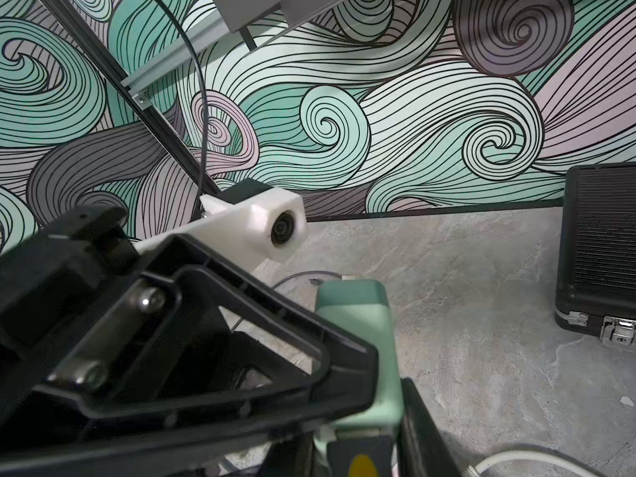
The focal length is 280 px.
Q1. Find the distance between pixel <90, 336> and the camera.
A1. ~74 mm

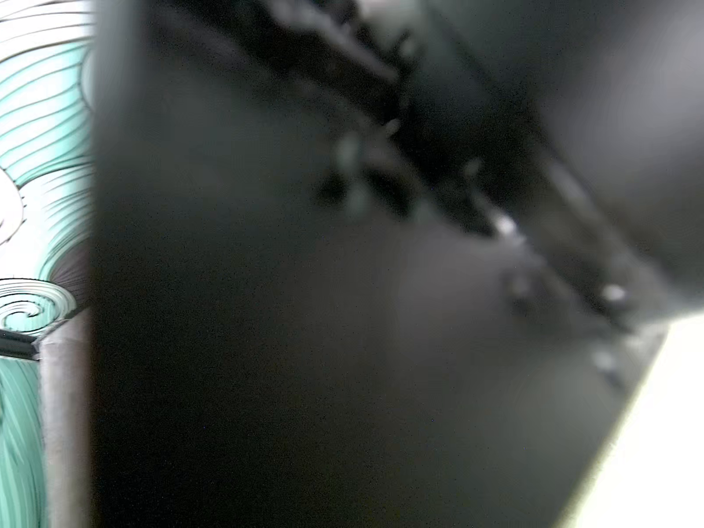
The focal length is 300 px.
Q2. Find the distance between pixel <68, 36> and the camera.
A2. ~312 mm

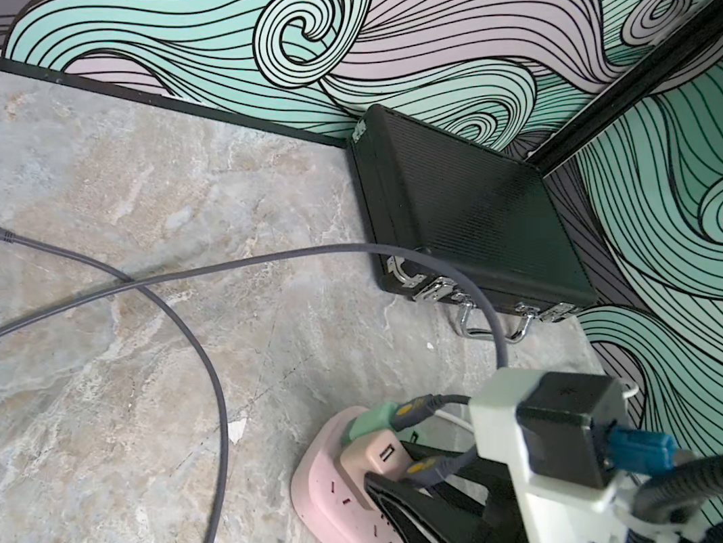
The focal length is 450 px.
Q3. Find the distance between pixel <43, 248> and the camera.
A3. ~298 mm

